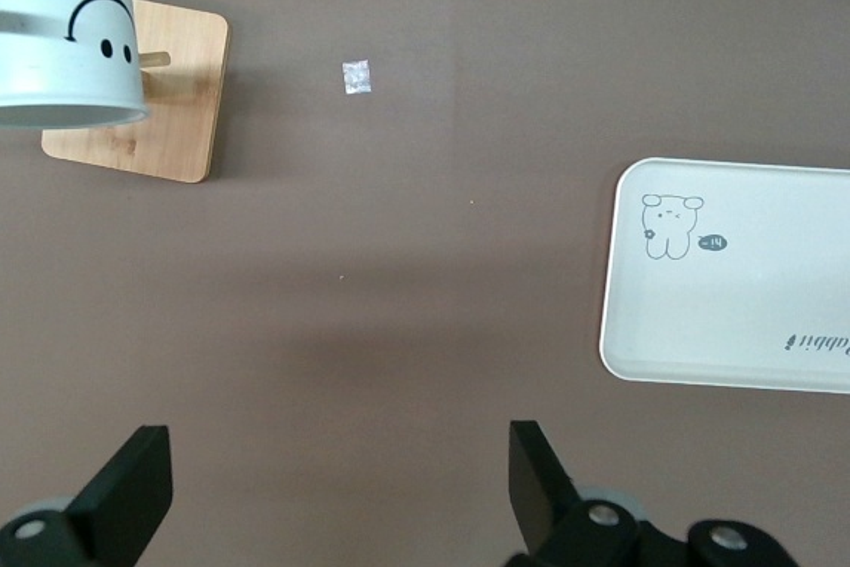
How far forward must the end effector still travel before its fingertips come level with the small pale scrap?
401 millimetres
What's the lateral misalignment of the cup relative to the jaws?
149 millimetres to the left
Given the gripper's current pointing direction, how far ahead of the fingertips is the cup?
115 millimetres
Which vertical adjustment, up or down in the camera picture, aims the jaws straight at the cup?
Up
